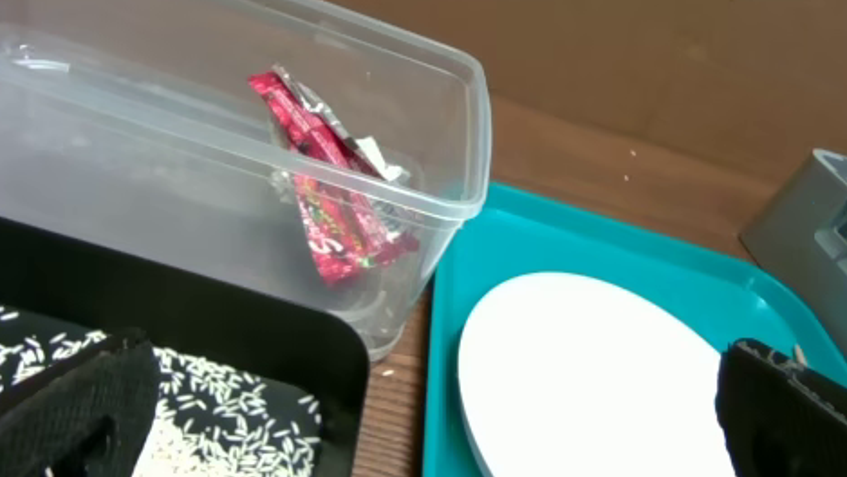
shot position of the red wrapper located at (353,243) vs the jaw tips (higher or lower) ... higher
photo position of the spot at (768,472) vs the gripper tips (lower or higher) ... lower
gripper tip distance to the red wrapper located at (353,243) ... 16.2 centimeters
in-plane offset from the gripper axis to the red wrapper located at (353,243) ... 3.7 centimeters left / 7.3 centimeters down
